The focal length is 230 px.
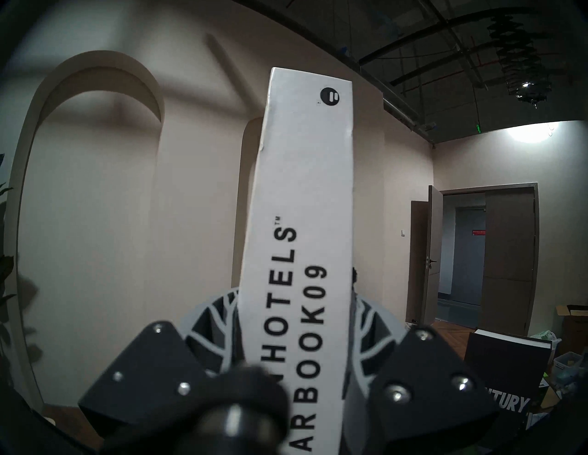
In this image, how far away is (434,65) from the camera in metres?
2.659

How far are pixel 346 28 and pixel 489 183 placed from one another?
3288 mm

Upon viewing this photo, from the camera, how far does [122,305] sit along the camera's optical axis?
1210 mm

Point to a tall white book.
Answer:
[301,196]

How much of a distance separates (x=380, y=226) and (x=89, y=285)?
2.464 m

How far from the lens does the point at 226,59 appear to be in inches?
54.82

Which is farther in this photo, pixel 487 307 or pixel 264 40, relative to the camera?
pixel 487 307

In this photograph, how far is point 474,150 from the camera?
304.2 centimetres

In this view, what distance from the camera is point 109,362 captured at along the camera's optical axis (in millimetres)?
1138

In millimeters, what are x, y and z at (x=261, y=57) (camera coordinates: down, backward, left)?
(-1297, -1548, 221)

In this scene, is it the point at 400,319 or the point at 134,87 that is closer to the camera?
the point at 134,87

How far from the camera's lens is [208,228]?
1.337m

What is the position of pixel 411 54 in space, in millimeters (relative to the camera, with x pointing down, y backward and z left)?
(-3090, -3366, -2128)

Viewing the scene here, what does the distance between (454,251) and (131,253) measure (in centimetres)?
606.3

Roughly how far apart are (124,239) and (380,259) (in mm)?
2246

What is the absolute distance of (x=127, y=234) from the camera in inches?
48.83

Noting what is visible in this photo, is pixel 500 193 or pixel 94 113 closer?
pixel 94 113

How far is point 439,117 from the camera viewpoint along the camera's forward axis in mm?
4693
